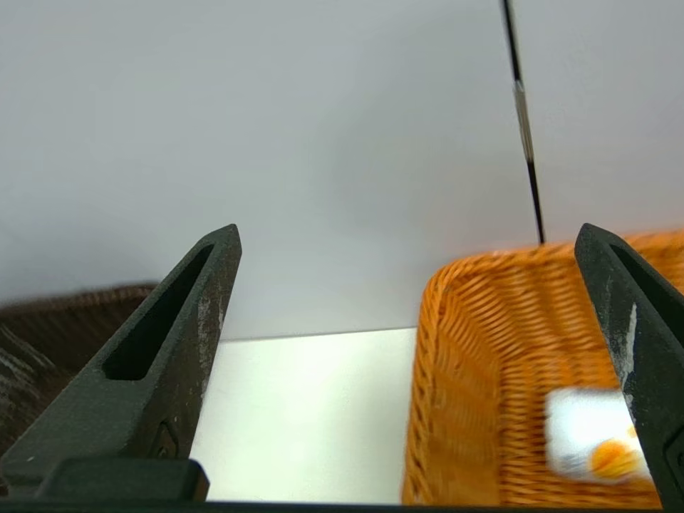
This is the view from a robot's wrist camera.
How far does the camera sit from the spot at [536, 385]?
Around 32.3 centimeters.
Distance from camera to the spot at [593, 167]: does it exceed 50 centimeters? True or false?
False
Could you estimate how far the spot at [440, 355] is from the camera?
About 29.0 centimeters.
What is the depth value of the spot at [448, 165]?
26.5 centimeters.
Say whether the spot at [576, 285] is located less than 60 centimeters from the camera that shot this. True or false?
True
